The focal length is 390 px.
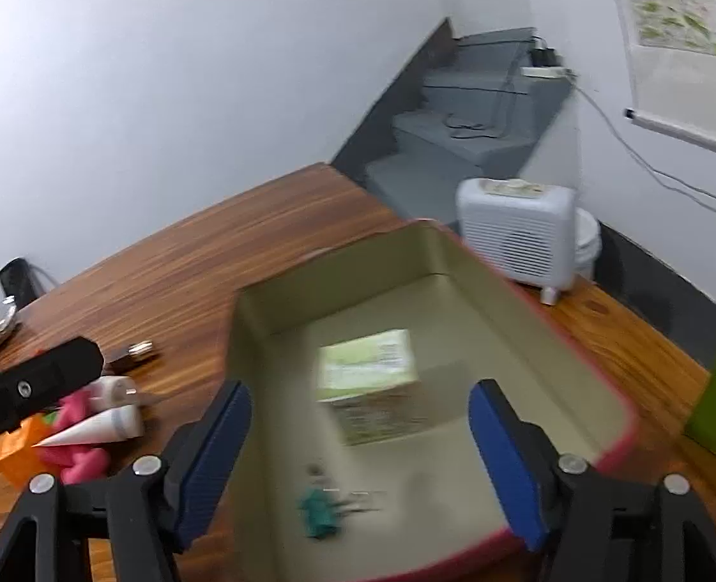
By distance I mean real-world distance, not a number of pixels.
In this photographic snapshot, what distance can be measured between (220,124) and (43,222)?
1169 millimetres

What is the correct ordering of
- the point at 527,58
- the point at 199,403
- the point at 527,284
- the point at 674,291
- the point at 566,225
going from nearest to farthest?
the point at 199,403 → the point at 566,225 → the point at 527,284 → the point at 674,291 → the point at 527,58

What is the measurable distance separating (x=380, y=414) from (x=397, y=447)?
2.7 cm

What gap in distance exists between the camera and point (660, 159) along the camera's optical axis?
2.598ft

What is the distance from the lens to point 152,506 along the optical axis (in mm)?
64

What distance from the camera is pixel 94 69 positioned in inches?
53.87

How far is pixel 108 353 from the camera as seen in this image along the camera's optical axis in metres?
0.407

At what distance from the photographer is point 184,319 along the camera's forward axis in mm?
422

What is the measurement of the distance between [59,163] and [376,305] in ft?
6.875

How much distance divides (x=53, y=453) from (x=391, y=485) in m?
0.279

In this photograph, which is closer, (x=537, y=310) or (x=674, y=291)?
(x=537, y=310)

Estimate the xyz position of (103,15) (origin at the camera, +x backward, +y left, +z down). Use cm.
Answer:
(-124.0, 124.0, -133.3)

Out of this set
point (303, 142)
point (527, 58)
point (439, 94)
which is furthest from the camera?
point (303, 142)

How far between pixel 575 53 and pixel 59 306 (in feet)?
5.096

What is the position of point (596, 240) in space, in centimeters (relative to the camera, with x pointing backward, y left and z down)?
(-103.7, -73.2, -15.2)

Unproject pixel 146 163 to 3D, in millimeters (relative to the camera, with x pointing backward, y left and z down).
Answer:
(-1683, 1060, -635)

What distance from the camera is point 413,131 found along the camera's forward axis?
5.394ft

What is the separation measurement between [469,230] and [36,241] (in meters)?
2.268

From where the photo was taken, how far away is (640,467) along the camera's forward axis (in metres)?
0.151

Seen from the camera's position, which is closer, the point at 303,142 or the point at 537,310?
the point at 537,310

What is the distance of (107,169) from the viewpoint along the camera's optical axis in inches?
64.32

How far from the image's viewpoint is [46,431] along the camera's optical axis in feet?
0.858

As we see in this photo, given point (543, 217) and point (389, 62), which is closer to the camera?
point (543, 217)
